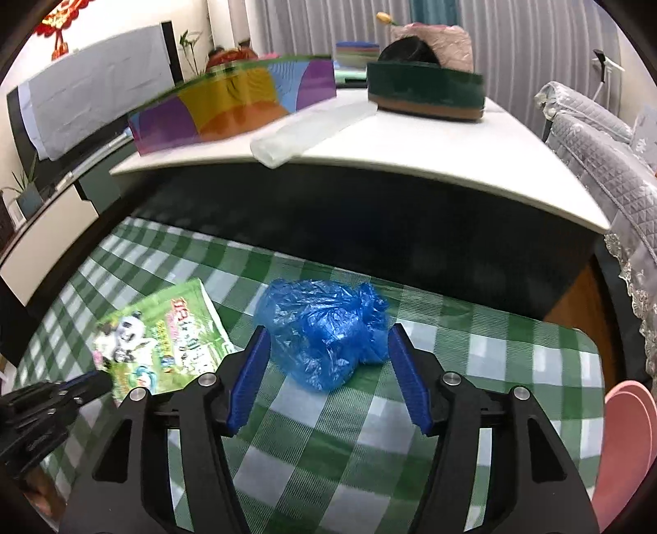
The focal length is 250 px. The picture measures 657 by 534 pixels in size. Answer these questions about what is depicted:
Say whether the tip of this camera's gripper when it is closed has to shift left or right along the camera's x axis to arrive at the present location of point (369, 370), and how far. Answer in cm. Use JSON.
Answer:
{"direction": "right", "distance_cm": 2.6}

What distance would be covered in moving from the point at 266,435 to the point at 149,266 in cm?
24.0

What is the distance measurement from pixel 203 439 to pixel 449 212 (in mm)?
153

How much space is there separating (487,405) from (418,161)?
12.6 cm

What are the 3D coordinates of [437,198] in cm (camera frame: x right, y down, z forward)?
(6.1, -4.0, 12.9)

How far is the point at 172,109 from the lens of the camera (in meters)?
0.193

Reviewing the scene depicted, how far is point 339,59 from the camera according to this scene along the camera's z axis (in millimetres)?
494

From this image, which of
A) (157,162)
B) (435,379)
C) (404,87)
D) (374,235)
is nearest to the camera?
(435,379)

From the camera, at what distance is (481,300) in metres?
0.166

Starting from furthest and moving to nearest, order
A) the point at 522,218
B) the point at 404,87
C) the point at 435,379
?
1. the point at 404,87
2. the point at 522,218
3. the point at 435,379

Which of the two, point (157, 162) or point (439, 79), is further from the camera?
point (157, 162)

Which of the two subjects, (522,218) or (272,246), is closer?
(522,218)

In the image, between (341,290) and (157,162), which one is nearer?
(341,290)

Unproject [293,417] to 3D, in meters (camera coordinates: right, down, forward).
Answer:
(-0.021, 0.091, 0.135)

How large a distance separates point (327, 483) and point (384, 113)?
30.5cm

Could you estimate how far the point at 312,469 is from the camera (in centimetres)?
11.1

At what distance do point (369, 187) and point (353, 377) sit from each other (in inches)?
4.66

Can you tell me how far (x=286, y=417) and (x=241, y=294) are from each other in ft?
0.367

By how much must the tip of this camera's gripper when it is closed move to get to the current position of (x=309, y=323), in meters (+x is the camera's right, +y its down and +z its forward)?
(-0.011, -0.006, 0.010)

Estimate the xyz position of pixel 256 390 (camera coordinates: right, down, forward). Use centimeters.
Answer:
(-2.9, 4.8, 9.0)

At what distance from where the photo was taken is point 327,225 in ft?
0.589

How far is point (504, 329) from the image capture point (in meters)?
0.153

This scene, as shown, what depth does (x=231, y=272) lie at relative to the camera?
226 millimetres

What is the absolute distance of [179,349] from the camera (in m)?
0.155

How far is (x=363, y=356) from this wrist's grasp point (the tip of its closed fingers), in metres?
0.030

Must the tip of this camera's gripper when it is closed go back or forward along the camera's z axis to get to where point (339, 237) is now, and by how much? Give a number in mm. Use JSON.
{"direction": "forward", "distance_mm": 54}

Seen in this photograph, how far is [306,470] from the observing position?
111 millimetres
